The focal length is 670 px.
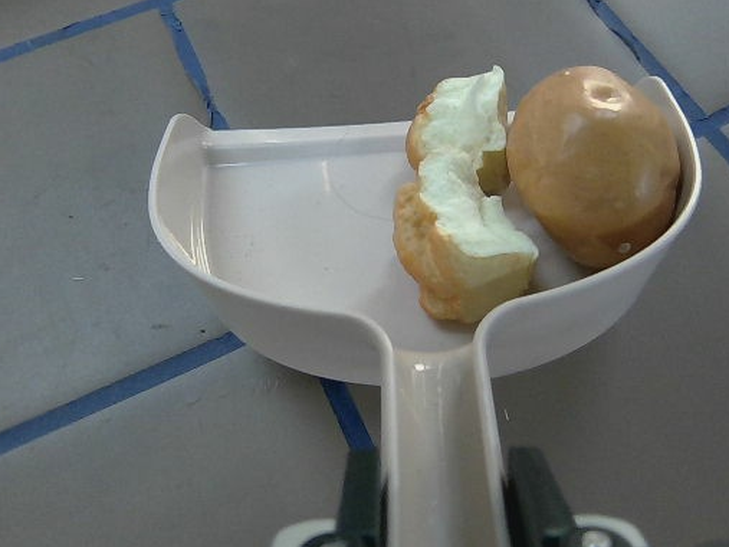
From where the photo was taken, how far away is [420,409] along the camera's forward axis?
0.542 ft

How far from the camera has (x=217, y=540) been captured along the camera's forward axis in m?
0.28

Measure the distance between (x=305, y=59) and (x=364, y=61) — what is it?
0.04m

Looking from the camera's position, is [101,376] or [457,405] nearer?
[457,405]

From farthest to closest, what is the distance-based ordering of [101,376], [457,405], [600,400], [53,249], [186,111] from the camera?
1. [186,111]
2. [53,249]
3. [101,376]
4. [600,400]
5. [457,405]

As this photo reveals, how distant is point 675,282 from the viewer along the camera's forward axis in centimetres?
30.9

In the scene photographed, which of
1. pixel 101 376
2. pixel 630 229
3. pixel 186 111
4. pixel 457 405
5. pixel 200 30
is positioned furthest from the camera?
pixel 200 30

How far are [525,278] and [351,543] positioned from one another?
140 mm

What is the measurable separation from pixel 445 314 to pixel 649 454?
114 millimetres

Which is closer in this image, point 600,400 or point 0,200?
point 600,400

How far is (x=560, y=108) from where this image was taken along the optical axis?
0.23 m

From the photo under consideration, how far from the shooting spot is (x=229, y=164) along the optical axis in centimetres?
29.1

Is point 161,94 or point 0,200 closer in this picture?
point 0,200

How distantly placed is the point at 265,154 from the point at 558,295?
5.94 inches

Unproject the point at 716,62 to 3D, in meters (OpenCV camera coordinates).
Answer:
(0.199, -0.119, 0.365)

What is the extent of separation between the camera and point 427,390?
16.9 cm

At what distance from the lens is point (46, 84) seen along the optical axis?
39.6 centimetres

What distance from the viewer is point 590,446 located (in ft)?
0.92

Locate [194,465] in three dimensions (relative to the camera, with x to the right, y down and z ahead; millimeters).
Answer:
(-72, 82, 291)

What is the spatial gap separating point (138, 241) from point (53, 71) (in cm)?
13.8

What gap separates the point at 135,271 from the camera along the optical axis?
0.34 meters

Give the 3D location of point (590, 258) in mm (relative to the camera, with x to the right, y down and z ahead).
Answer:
(83, -6, 243)

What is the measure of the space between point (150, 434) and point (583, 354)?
19.4cm
